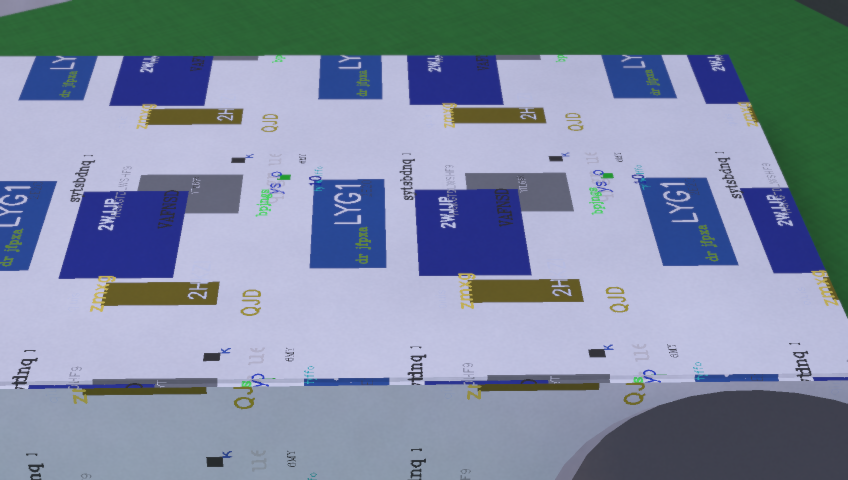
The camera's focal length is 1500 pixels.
Which is nearest the camera out of the point at <151, 338> and the point at <776, 203>? Answer: point at <151, 338>
I want to know how far the point at <796, 193> is from the camera. Answer in millimetres. Roughly is fine. Digits only. Answer: 402
How far away from the viewer does the point at <45, 376> sit? Answer in millimetres. Roughly is fine. Digits only. Answer: 280
From the camera's point of view, which is nearer: the point at <844, 295> or the point at <134, 357>? Answer: point at <134, 357>
Based on this photo, what's the distance between the point at <134, 357> and the point at <107, 417>? Answer in millimetres. Roughly is fine. Digits only. Answer: 12
What's the z-distance of the point at <107, 417> from the camera? Answer in millimetres. Roughly is fine. Digits only. Answer: 283
